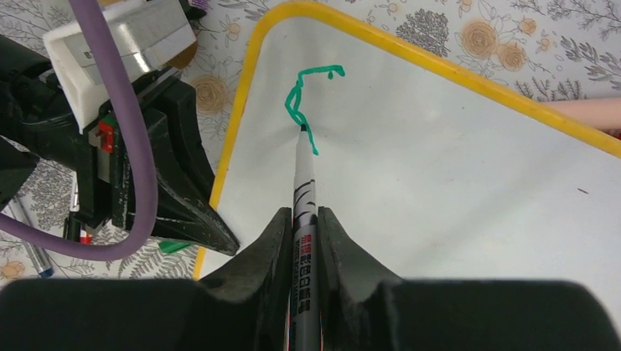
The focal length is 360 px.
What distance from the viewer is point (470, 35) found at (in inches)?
15.03

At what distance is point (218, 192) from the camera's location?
23.5 cm

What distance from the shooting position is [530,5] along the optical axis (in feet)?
1.272

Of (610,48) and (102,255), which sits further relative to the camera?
(610,48)

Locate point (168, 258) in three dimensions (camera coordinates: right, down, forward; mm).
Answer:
(-139, 81, 354)

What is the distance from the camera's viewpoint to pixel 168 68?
0.235m

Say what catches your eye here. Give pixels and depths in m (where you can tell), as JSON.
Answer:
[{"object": "whiteboard", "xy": [451, 176]}, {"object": "marker", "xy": [303, 183], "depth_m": 0.147}]

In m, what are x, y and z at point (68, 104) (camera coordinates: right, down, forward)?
(-0.137, -0.040, 0.202)

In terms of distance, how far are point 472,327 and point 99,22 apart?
12.6 cm

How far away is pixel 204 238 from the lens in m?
0.259

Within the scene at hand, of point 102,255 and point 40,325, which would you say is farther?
point 102,255

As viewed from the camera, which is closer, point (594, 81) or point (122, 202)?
point (122, 202)

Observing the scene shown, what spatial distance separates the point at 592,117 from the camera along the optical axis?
1.189 feet

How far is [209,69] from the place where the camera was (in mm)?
356

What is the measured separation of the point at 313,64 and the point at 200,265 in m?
0.211

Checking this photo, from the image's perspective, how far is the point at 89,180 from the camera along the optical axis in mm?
210

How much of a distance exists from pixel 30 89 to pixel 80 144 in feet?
0.155

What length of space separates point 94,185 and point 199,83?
0.173 metres
